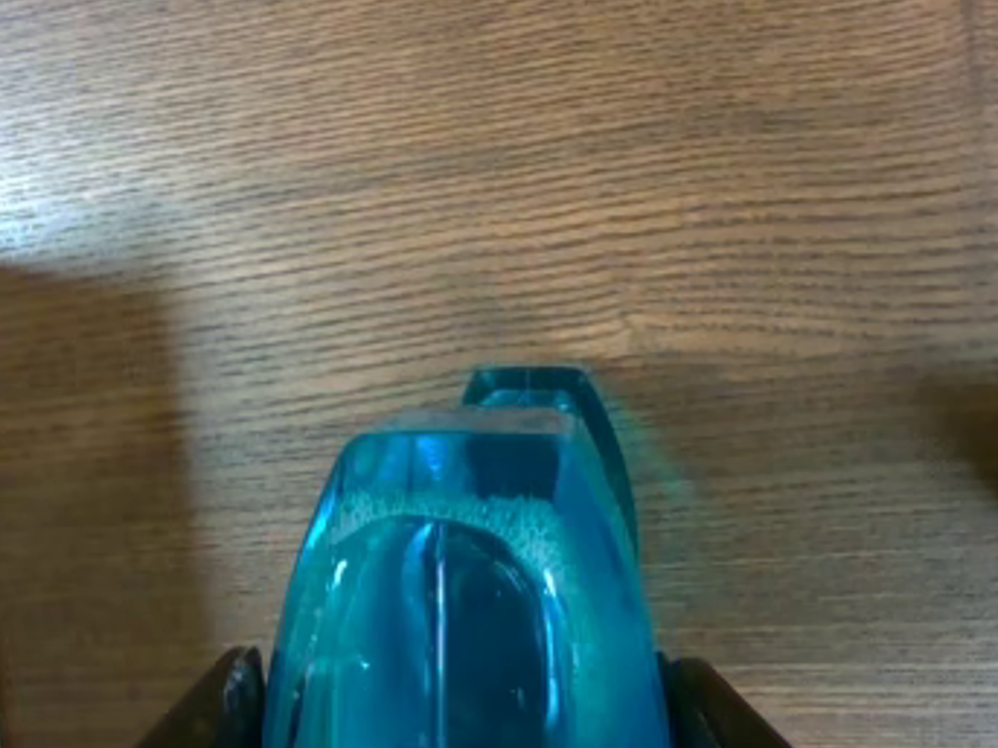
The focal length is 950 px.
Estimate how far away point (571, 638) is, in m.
0.079
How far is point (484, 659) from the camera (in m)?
0.076
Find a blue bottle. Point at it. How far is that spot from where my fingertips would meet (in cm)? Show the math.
Where the fingertips would meet: pixel (483, 696), depth ≈ 9.5 cm
Blue bottle: pixel (466, 731), depth ≈ 7.3 cm
Forward = object depth - fingertip depth = 7.3 - 9.5 = -2.2 cm
Right of the fingertips ≈ -0.1 cm
Down from the fingertips ≈ -0.5 cm
Straight-line distance = sqrt(forward^2 + right^2 + down^2) = sqrt((-2.2)^2 + (-0.1)^2 + (-0.5)^2) = 2.3 cm
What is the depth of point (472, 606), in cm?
7.8
